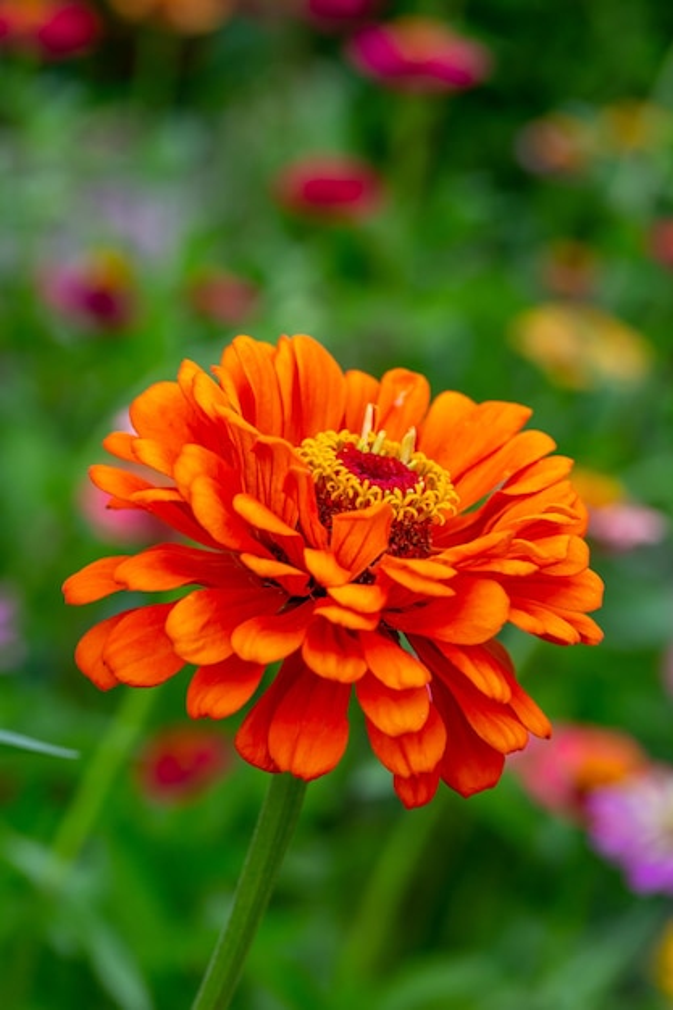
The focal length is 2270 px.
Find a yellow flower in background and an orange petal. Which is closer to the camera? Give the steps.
Yellow flower in background: at (581, 346), depth ≈ 93.3 cm
Orange petal: at (175, 568), depth ≈ 39.6 cm
Depths: 39.6 < 93.3
Closer to the camera: orange petal
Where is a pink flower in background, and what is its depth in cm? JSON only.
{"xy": [418, 55], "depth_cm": 103.4}
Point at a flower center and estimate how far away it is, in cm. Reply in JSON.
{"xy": [381, 481], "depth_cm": 42.3}
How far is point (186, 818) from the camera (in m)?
0.642
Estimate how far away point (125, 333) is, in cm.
87.3
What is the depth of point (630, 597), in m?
0.914
